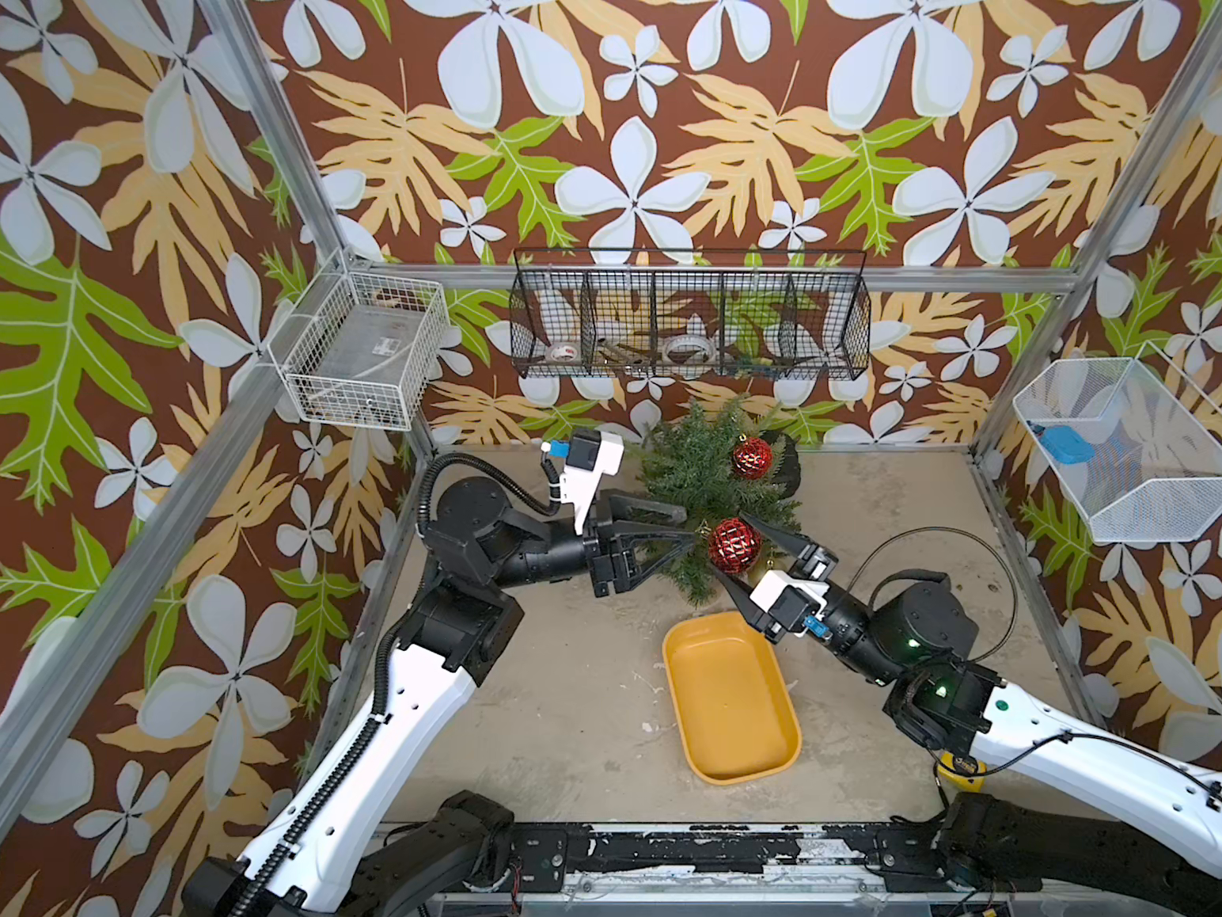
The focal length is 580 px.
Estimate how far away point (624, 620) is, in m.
0.981
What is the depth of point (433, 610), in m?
0.500
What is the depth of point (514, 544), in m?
0.504
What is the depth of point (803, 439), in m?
1.260
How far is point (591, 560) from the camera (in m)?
0.510
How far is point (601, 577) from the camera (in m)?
0.524
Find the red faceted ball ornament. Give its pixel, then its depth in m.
(752, 458), 0.725 m
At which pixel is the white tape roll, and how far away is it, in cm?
(684, 346), 100.7 cm
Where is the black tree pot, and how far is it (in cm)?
(789, 469), 111.5 cm
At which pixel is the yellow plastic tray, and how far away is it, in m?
(714, 664), 0.916 m
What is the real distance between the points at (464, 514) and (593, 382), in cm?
72.6
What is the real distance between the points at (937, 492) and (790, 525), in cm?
50.2
